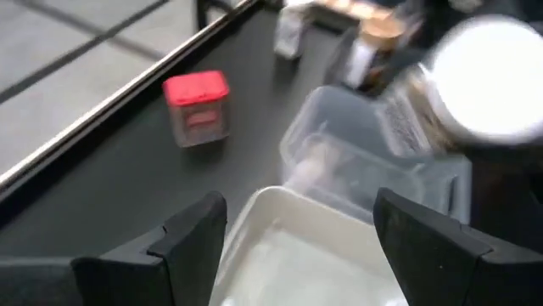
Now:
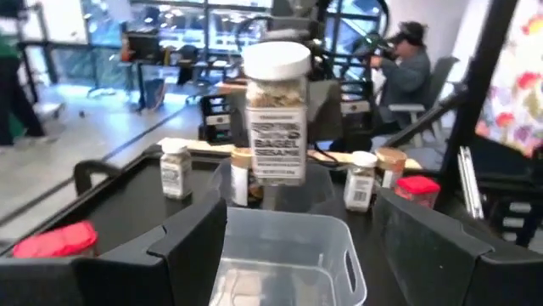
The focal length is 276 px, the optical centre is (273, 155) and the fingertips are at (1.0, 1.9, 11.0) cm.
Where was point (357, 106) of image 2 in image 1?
out of view
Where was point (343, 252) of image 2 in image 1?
[450, 174]
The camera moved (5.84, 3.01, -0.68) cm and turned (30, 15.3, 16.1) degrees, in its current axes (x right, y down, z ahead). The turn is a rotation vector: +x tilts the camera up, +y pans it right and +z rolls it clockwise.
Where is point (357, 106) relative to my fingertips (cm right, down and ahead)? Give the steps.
In image 1: out of view, so can't triangulate
Depth by eye ~ 28.8 cm
Right of the camera = (x - centre x) * depth / focal length = (357 - 273) * 28.8 / 276 = 8.8 cm
Down from the camera = (y - centre y) * depth / focal length = (106 - 155) * 28.8 / 276 = -5.1 cm
From the fingertips = (right, down, depth) - fingertips = (8.8, -5.1, 28.8) - (1.0, 1.9, 11.0) = (7.8, -7.0, 17.8) cm
Is that point where the fingertips would close? no
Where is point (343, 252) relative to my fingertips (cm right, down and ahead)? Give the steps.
In image 1: (450, 174)
Lens distortion: small
Corrected for the turn = (450, 174) rotated by (-30, -15.3, -16.1) degrees = (394, 280)
Disparity in x = 394 - 343 = 51 px
Pixels from centre = 394 - 273 = 121 px
Depth = (focal length * move right - pixels from centre * move ahead) / disparity = (276 * 5.84 - 121 * (-0.68)) / 51 = (1611.84 - (-82.28)) / 51 = 1694.12 / 51 = 33.2 cm
Right of the camera = (x - centre x) * depth / focal length = (343 - 273) * 33.2 / 276 = 8.4 cm
Down from the camera = (y - centre y) * depth / focal length = (252 - 155) * 33.2 / 276 = 11.7 cm
From the fingertips = (right, down, depth) - fingertips = (8.4, 11.7, 33.2) - (1.0, 1.9, 11.0) = (7.4, 9.8, 22.2) cm
Is that point where the fingertips would close? no
